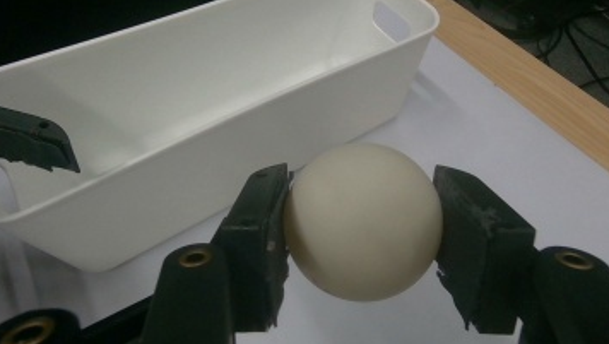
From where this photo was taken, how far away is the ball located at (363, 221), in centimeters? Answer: Approximately 7.7 cm
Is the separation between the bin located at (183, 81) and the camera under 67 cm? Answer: Yes
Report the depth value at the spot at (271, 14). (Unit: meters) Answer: Approximately 0.275 m
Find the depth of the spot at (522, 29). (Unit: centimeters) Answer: Approximately 142.8 cm
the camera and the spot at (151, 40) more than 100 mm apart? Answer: Yes
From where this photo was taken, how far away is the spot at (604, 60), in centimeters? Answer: Approximately 135.2 cm
